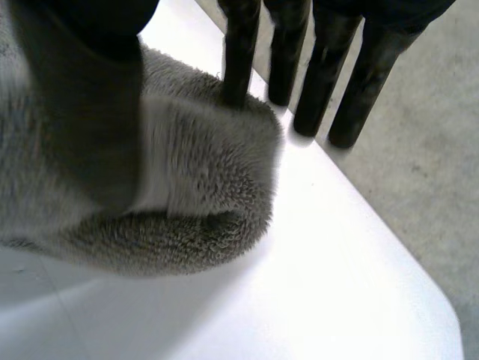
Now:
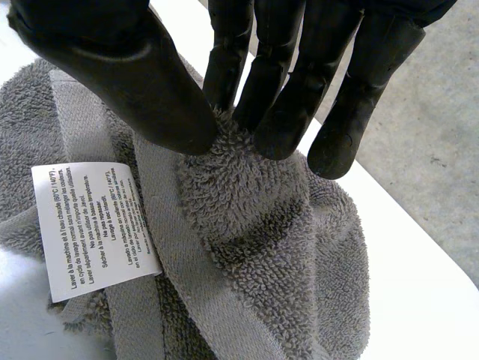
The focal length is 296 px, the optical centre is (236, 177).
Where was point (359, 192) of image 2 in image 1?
[327, 195]
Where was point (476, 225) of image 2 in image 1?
[456, 241]
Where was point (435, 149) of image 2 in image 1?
[417, 157]
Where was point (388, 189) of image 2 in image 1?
[366, 197]
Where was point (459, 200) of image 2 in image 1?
[439, 213]
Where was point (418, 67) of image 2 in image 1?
[402, 69]
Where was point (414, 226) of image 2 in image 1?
[389, 237]
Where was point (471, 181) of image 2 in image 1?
[452, 194]
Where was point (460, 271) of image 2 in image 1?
[436, 290]
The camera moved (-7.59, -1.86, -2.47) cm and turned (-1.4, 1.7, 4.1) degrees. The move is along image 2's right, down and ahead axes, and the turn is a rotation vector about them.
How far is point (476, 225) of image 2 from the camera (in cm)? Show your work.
Same point in image 1: (456, 241)
Lens distortion: small
Corrected for the turn = (456, 241) rotated by (1.4, -1.7, -4.1) degrees = (445, 217)
Parallax in x = 445 - 476 = -31 px
Pixels from centre = 445 - 236 = 209 px
Depth = (focal length * move right - pixels from centre * move ahead) / parallax = (296 * (-7.59) - 209 * (-2.47)) / (-31) = (-2246.64 - (-516.23)) / (-31) = -1730.41 / (-31) = 55.8 cm
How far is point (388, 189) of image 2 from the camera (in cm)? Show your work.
Same point in image 1: (366, 197)
Lens distortion: small
Corrected for the turn = (366, 197) rotated by (1.4, -1.7, -4.1) degrees = (356, 181)
Parallax in x = 356 - 388 = -32 px
Pixels from centre = 356 - 236 = 120 px
Depth = (focal length * move right - pixels from centre * move ahead) / parallax = (296 * (-7.59) - 120 * (-2.47)) / (-32) = (-2246.64 - (-296.4)) / (-32) = -1950.24 / (-32) = 60.9 cm
